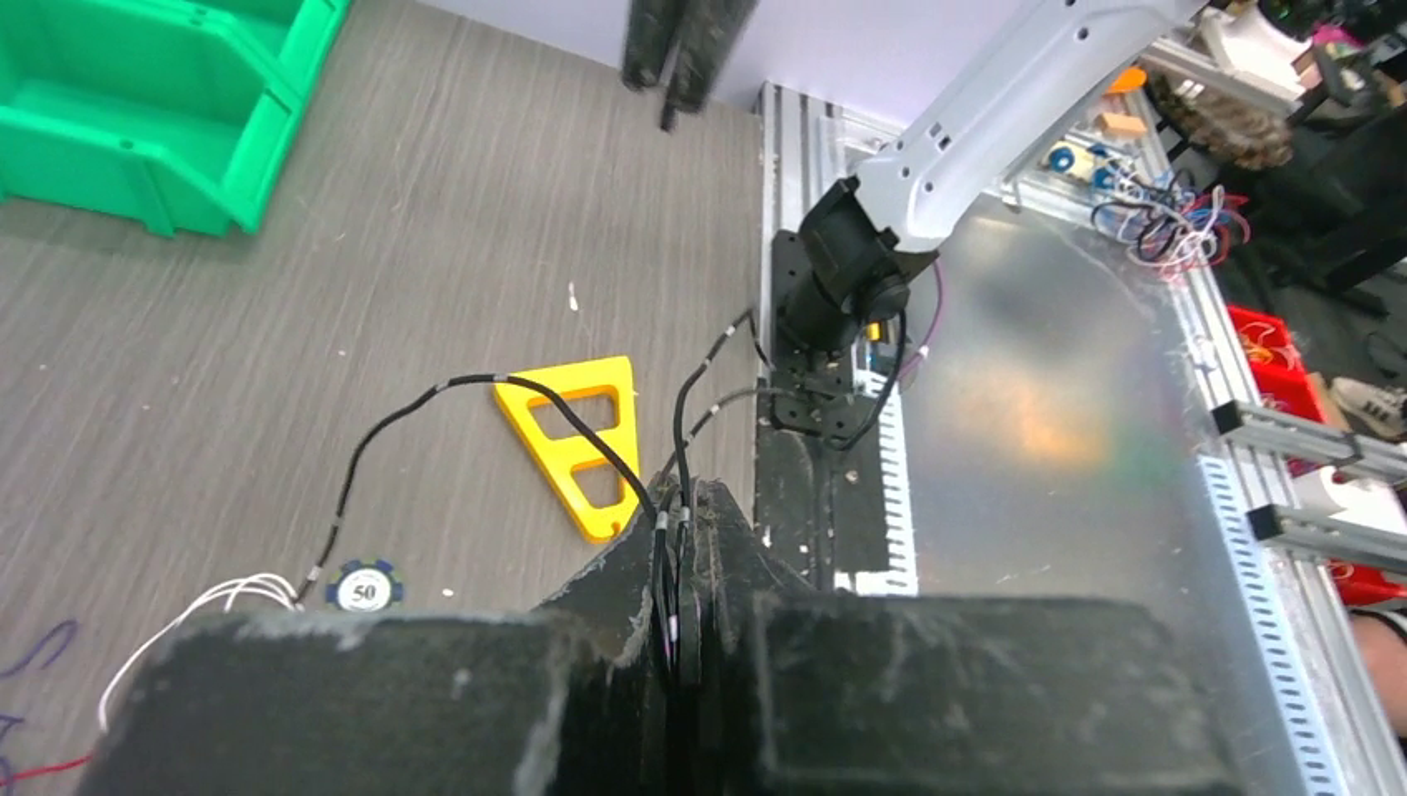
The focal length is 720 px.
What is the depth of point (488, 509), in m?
0.45
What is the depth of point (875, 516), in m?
0.54
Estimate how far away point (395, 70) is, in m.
0.60
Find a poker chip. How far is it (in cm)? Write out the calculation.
Pixel: (364, 589)
Opposite edges: (329, 585), (402, 585)
Size in pixels = 402 - 329 = 73 px
Actual size ≈ 3.9 cm
Distance = focal length * actual size / size in pixels = 720 * 3.9 / 73 = 38.5 cm
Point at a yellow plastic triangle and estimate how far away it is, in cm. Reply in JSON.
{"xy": [603, 377], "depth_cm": 50.4}
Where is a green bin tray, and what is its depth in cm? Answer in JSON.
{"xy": [153, 87], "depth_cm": 48.9}
